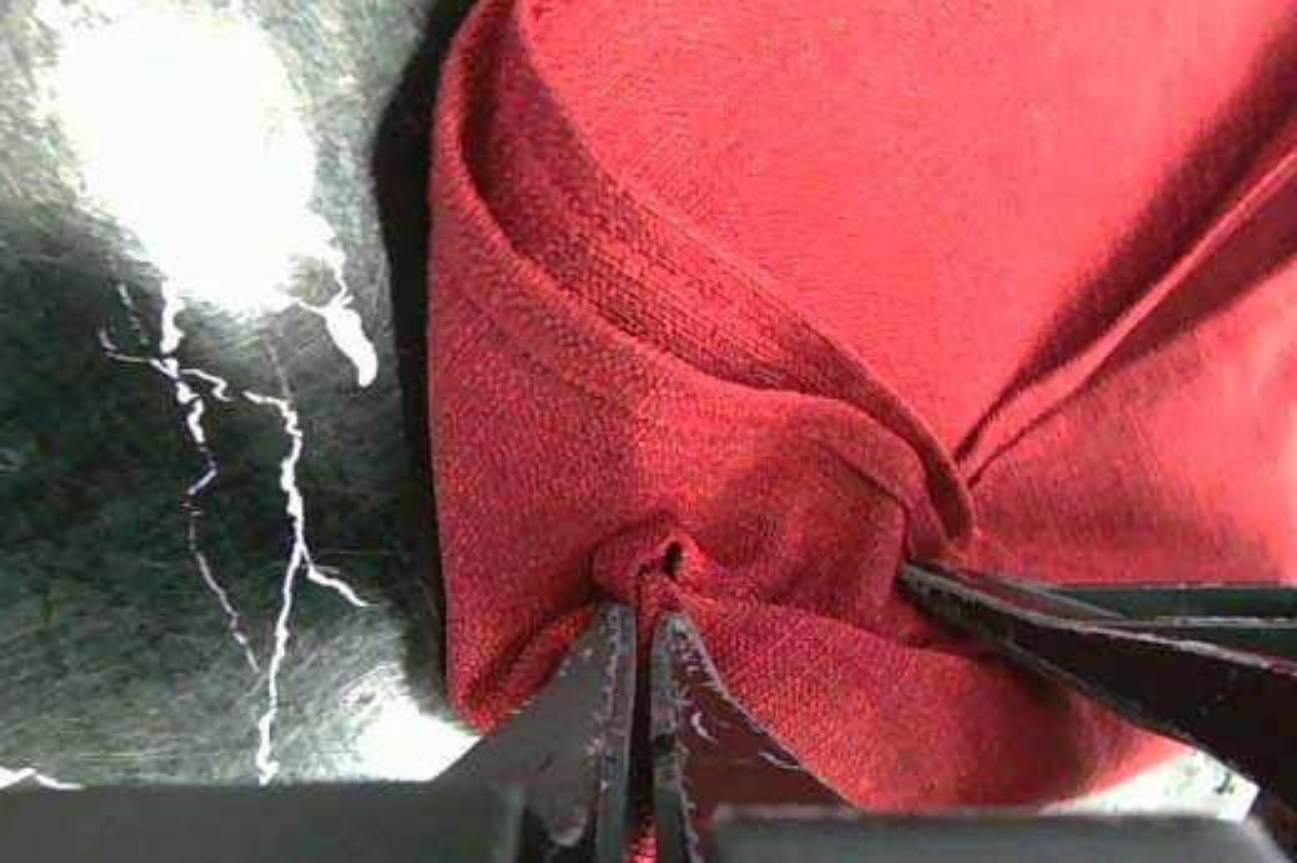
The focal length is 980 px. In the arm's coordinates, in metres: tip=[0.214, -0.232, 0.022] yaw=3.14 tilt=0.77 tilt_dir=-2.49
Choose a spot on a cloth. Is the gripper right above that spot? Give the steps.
Cloth: pixel (876, 233)
Spot straight below the gripper: (649, 631)
Gap right in the image ~ 0.057 m
Gap up in the image ~ 0.054 m
Image right, in the arm's axes = (cos(yaw), sin(yaw)) = (cos(3.14), sin(3.14)) = (-1.000, 0.002)
Image up, in the arm's axes = (-sin(yaw), cos(yaw)) = (-0.002, -1.000)
Move = gap right * image right + gap up * image up = 0.057 * (-1.000, 0.002) + 0.054 * (-0.002, -1.000) = (-0.057, -0.054) m
Target = tip + move = (0.214, -0.232) + (-0.057, -0.054) = (0.157, -0.286) m
Distance to move = sqrt((-0.057)**2 + (-0.054)**2) = 0.079 m
Lined up (within 0.02 m)? 0.079 >= 0.02, so no
